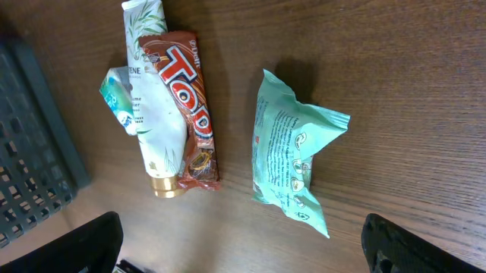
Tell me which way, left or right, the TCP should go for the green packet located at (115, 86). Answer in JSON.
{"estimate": "left"}

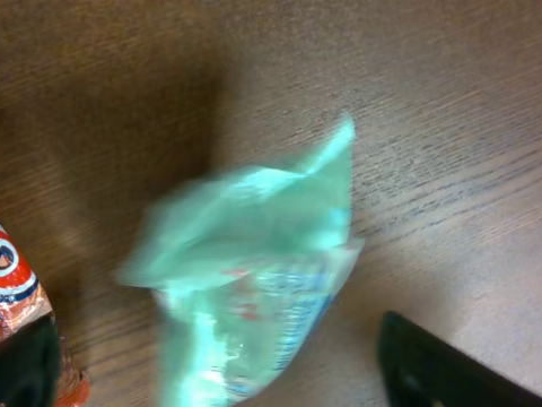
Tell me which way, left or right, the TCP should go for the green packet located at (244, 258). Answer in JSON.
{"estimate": "right"}

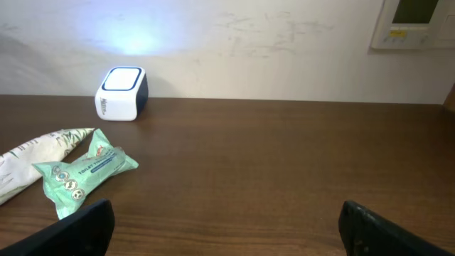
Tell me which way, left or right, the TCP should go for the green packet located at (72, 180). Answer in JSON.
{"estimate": "left"}

